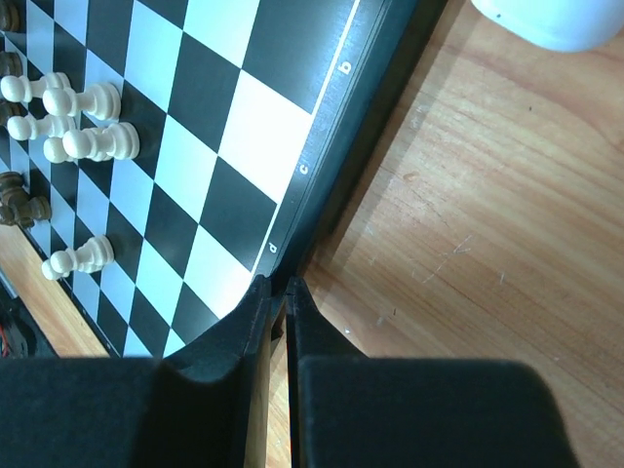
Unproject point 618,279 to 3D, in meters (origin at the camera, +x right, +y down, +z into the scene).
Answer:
(0.070, 0.010, 0.097)

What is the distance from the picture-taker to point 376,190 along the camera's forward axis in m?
0.13

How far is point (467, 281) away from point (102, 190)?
17.7 cm

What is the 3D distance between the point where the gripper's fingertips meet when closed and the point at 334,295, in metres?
0.02

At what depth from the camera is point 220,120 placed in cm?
14.1

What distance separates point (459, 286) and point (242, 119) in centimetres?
8.4

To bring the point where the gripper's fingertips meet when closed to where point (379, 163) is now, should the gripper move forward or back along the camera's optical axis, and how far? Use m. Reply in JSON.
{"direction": "back", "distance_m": 0.022}

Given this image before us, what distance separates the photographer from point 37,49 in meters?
0.21

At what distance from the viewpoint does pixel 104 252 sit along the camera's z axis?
0.699 feet

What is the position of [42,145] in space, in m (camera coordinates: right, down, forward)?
(-0.160, -0.052, 0.242)

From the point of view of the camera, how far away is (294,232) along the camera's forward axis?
0.440 feet

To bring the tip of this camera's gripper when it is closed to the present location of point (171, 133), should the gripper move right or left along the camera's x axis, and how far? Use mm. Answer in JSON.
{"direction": "left", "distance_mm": 44}

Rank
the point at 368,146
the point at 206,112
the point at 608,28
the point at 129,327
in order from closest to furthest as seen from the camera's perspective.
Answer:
the point at 608,28 < the point at 368,146 < the point at 206,112 < the point at 129,327

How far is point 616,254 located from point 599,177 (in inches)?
0.71

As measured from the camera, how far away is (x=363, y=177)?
13.1 centimetres

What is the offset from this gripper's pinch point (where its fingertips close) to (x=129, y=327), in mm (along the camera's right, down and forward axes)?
(-91, 33, 80)

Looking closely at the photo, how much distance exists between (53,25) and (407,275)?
20.3 centimetres

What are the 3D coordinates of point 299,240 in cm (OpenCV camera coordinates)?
(-0.4, 0.2, 13.6)

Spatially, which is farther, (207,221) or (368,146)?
(207,221)

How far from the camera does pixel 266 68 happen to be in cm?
12.4

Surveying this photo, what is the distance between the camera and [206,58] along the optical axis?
138 millimetres

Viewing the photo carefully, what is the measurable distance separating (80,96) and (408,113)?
13.7cm

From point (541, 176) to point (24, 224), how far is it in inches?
11.88

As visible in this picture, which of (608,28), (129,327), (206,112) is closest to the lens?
(608,28)

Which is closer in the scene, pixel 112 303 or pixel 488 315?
pixel 488 315

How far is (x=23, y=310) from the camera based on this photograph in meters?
0.40

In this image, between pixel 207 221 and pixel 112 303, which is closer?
pixel 207 221
